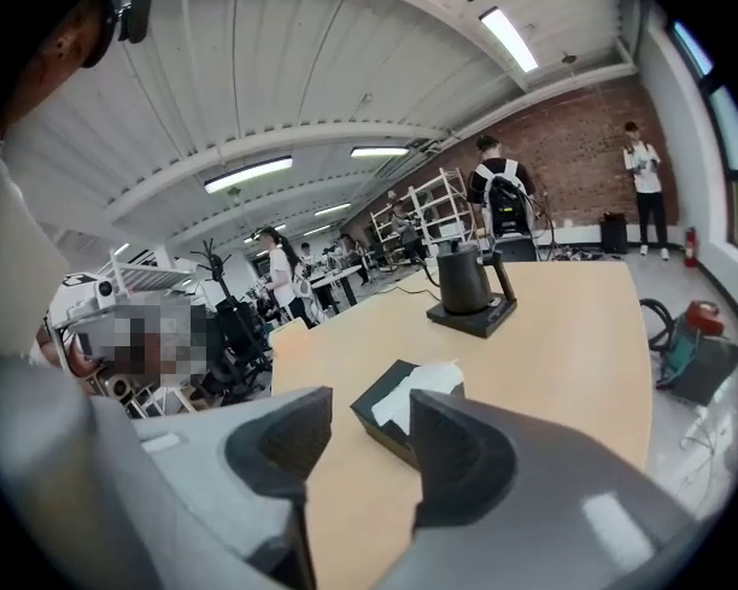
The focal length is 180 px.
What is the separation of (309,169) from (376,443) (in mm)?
3827

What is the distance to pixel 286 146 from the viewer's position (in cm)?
189.3

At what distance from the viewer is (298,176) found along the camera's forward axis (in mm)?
2954

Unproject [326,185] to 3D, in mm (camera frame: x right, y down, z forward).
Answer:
(-937, -2419, 3583)

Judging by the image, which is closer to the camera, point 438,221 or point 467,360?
point 467,360

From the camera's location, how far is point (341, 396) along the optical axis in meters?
0.347

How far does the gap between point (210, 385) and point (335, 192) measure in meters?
4.516

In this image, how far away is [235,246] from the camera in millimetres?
3943

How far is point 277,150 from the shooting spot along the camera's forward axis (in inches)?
74.60

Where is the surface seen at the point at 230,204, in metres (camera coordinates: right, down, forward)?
(-2.574, -1.702, 2.695)

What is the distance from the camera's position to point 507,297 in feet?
1.126

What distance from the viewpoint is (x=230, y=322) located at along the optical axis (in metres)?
1.558

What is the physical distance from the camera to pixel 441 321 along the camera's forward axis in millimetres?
452

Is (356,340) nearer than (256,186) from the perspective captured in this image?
Yes

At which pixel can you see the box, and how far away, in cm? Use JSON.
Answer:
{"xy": [367, 415], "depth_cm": 20.3}

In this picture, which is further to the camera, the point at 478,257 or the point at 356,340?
the point at 356,340

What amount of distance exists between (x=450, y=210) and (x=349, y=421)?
14.059 feet

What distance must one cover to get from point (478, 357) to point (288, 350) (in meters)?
0.633
